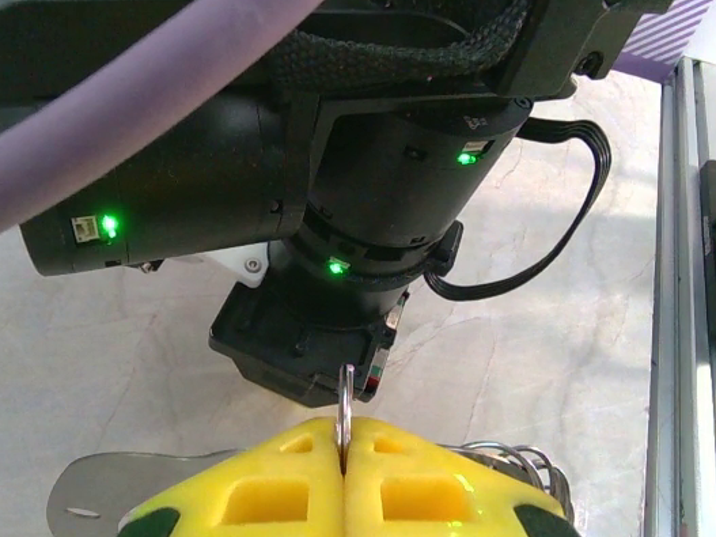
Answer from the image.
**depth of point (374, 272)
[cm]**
I'd say 17.2 centimetres.

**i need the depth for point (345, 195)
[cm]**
The depth is 14.6 centimetres.

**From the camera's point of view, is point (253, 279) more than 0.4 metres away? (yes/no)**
No.

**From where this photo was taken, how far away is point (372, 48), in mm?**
98 millimetres, roughly.

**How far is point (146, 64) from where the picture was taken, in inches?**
Point (146, 64) sits about 2.2 inches away.

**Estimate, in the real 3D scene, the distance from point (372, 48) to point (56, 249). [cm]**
My estimate is 7.2 centimetres.

